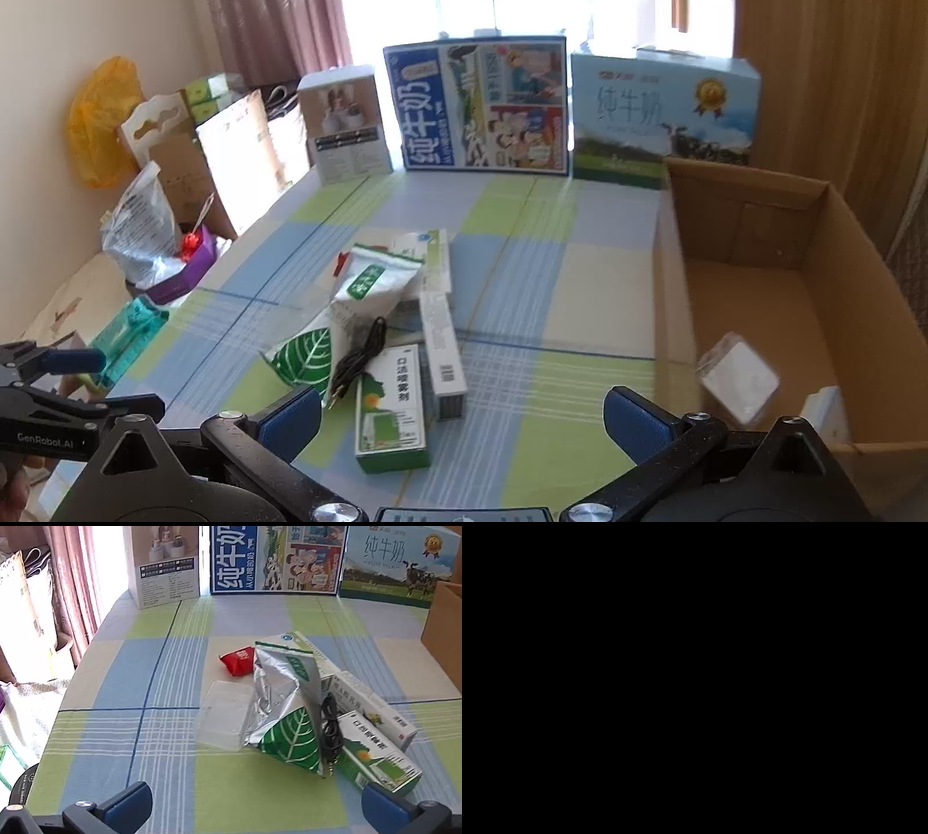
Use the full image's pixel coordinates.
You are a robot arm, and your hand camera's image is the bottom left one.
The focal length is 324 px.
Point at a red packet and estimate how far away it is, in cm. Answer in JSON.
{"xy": [238, 660], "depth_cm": 43.9}
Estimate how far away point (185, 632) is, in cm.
53.3
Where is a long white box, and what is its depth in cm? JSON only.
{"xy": [372, 702], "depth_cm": 36.3}
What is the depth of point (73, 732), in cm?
35.6
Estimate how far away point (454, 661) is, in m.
0.46
